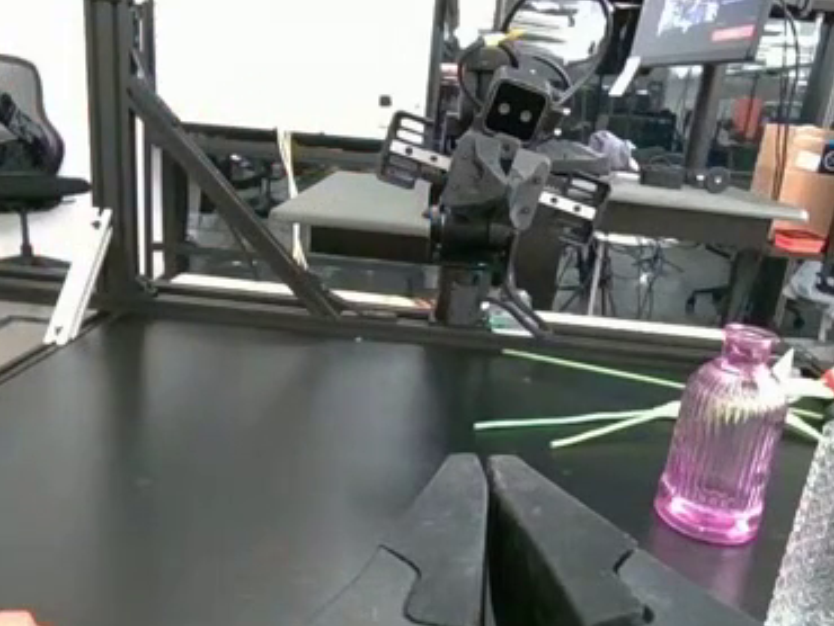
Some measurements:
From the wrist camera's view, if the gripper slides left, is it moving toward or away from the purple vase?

away from

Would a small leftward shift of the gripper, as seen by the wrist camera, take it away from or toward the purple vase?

away from

